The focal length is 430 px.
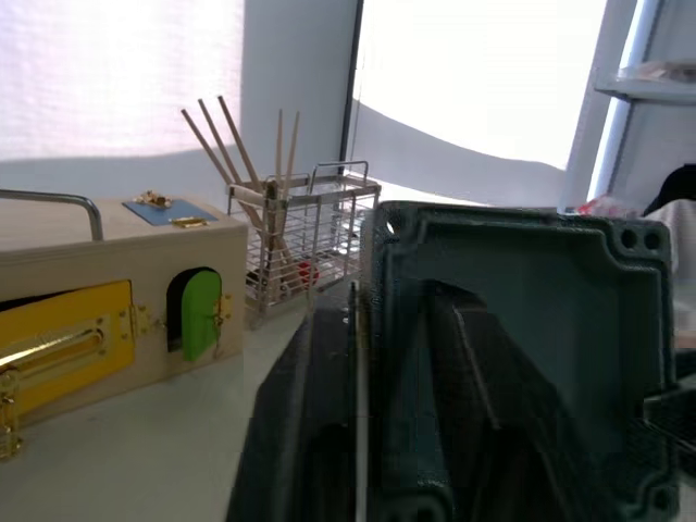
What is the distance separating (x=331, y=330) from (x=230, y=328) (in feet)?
1.186

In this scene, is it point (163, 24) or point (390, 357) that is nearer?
point (390, 357)

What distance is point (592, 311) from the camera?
114 millimetres

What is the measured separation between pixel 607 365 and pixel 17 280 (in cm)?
33.8

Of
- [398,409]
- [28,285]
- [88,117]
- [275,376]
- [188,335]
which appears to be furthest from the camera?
[88,117]

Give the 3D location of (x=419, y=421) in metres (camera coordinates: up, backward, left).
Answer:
(-0.035, -0.092, -0.015)

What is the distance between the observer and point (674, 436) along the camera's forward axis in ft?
0.357

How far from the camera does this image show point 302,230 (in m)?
0.517

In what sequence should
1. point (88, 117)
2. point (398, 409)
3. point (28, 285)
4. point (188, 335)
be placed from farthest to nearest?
1. point (88, 117)
2. point (188, 335)
3. point (28, 285)
4. point (398, 409)

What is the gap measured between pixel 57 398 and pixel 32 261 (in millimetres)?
109

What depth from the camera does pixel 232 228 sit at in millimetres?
396

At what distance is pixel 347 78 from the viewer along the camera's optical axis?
1055 millimetres

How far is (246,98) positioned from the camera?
871 mm

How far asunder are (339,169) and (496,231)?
0.501 metres

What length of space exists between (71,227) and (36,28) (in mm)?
464

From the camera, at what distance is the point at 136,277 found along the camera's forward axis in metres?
0.342

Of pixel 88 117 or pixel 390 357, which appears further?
pixel 88 117

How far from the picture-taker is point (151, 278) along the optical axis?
1.152 feet

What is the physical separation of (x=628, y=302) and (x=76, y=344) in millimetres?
346

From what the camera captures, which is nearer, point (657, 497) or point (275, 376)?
point (275, 376)

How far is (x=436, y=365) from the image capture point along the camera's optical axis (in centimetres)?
7.8

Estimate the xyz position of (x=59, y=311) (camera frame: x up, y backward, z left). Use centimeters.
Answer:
(-3.6, -30.0, 20.5)

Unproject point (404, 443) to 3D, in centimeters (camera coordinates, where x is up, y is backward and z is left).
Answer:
(-3.9, -9.2, -1.2)
